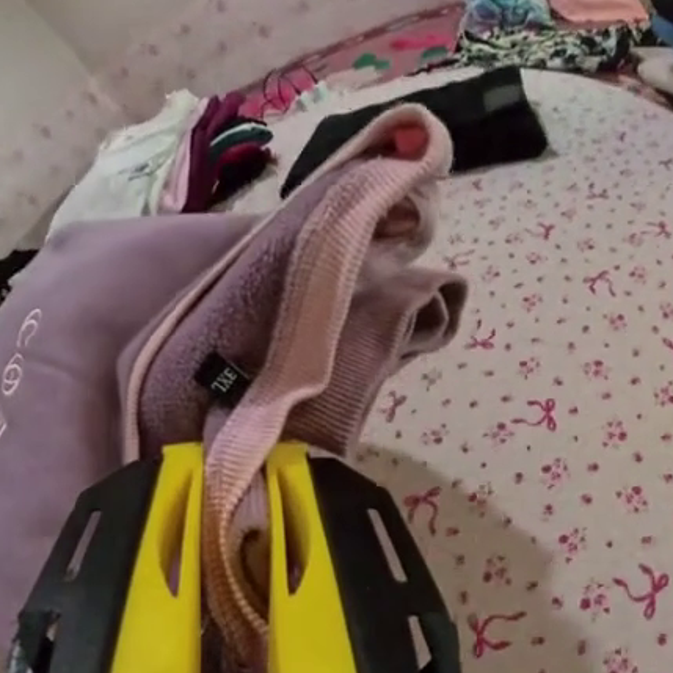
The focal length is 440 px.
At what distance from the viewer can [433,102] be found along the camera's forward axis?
24.99 inches

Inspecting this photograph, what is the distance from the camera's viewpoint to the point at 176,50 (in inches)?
96.90

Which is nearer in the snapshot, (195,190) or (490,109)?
(490,109)

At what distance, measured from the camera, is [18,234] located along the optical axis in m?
1.976

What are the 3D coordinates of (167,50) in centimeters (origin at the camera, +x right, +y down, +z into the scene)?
(-94.4, -190.1, 246.0)

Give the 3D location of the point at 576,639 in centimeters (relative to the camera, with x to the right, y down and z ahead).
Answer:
(14.0, 14.7, 18.4)

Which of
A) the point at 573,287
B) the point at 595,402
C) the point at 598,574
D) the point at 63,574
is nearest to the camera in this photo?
the point at 63,574

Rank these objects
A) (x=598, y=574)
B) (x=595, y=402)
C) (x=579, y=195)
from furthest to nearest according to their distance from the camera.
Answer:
(x=579, y=195) > (x=595, y=402) > (x=598, y=574)

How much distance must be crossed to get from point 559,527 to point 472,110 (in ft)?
1.743

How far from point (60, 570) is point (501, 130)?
0.600m

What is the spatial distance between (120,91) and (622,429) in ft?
11.176

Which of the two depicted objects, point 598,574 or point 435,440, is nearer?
point 598,574

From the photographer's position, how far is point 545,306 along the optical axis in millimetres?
356

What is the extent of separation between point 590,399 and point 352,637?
28.2 cm

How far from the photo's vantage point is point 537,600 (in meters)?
0.207

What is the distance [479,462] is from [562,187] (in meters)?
0.342

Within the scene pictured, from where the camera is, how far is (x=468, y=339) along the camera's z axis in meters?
0.361

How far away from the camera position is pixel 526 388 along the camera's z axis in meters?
0.310

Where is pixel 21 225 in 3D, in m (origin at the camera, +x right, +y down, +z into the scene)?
(-1.659, -0.713, 2.005)

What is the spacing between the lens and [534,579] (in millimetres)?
216

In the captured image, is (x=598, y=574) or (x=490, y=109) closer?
(x=598, y=574)

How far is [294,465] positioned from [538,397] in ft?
0.826

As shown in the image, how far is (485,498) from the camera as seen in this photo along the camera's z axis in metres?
0.263
